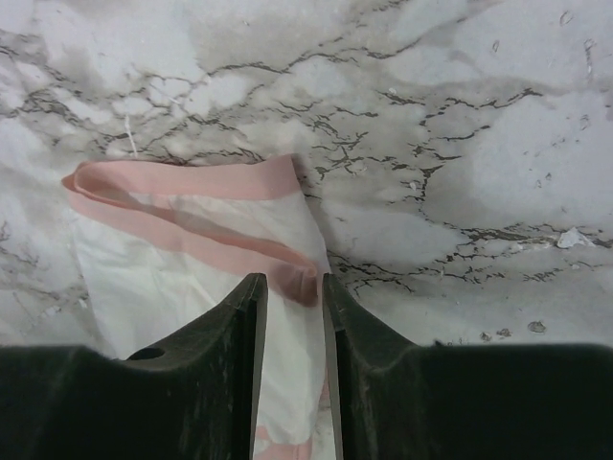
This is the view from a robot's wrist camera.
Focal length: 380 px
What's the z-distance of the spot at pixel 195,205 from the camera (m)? About 0.183 meters.
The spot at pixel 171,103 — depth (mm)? About 169 millimeters.
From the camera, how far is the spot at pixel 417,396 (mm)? About 30 millimeters.
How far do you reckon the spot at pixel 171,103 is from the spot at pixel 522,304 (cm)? About 17.0 centimeters.
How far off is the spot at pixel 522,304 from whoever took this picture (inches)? About 5.6 inches.
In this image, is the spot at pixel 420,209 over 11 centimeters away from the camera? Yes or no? Yes.
